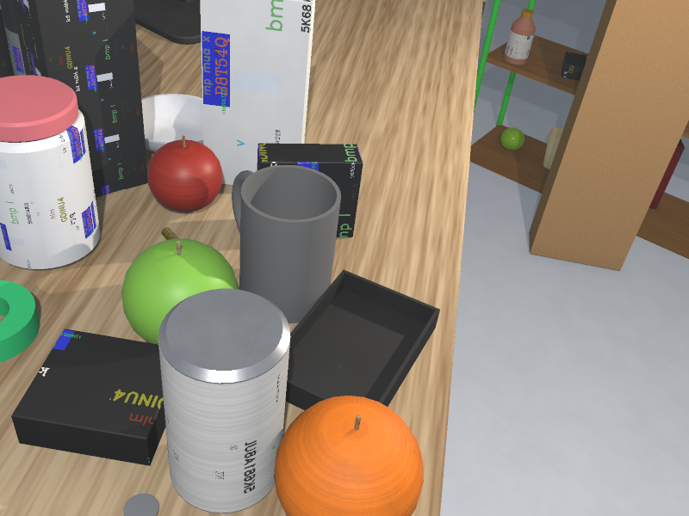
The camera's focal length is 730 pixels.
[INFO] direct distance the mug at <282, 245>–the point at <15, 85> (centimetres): 22
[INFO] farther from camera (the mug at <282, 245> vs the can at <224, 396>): mug
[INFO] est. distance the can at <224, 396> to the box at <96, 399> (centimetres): 13
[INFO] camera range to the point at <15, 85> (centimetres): 52
